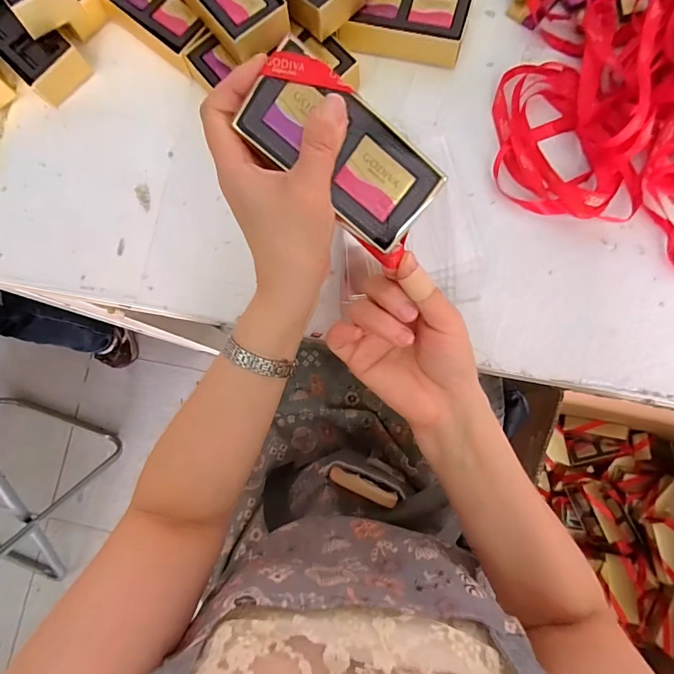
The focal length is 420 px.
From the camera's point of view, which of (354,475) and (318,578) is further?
(354,475)

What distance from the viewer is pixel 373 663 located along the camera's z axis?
0.683ft

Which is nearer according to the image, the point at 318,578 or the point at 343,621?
the point at 343,621

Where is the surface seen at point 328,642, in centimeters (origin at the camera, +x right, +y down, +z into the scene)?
(-0.5, 16.0, 21.4)

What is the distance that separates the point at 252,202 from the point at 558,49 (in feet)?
1.17

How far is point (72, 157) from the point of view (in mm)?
434

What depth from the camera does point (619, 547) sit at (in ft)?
2.85

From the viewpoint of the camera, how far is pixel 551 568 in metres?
0.30

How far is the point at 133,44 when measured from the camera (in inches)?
17.52

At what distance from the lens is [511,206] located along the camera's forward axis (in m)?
0.39

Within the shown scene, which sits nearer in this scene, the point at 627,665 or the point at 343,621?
the point at 343,621

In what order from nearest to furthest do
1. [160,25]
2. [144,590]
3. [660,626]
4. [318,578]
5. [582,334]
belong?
[144,590] < [318,578] < [582,334] < [160,25] < [660,626]

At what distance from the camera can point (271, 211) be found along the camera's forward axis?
9.69 inches

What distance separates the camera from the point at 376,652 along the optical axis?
0.21m

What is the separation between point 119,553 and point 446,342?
0.806ft

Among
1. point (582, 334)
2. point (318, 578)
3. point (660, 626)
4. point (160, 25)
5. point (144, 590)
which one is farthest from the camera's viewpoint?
point (660, 626)

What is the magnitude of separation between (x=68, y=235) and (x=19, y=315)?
19.33 inches

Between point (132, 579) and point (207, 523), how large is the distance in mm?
65

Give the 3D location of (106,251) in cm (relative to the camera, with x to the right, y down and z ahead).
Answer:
(-22.1, -8.1, 40.4)

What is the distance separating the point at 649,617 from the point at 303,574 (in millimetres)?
935

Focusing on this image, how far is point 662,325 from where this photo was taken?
1.187 feet

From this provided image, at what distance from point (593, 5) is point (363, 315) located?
13.98 inches

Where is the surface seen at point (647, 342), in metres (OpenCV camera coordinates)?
(0.259, 0.006, 0.361)
